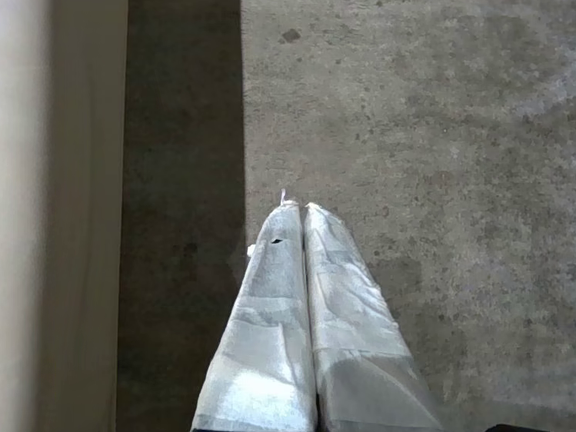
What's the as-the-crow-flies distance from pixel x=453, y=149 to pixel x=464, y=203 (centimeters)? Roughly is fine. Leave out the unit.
8

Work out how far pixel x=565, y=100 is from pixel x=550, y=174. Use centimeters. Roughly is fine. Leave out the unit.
12

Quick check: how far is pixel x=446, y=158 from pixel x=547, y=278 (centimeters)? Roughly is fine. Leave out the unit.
21

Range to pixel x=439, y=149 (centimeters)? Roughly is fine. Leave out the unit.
70

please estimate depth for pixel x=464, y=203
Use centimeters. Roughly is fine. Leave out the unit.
69

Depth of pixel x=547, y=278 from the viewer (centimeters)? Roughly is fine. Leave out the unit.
68

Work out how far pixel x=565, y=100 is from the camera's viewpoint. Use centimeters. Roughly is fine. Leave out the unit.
74

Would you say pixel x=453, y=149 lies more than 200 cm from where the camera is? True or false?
False

